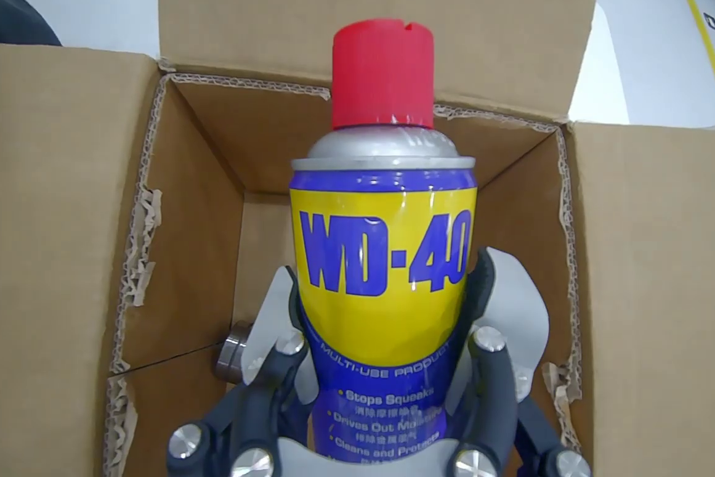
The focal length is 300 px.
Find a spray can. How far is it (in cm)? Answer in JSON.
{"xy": [384, 193], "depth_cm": 7.7}
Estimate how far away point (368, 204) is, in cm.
7.8
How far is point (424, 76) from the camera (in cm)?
8.6
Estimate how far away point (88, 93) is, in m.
0.128
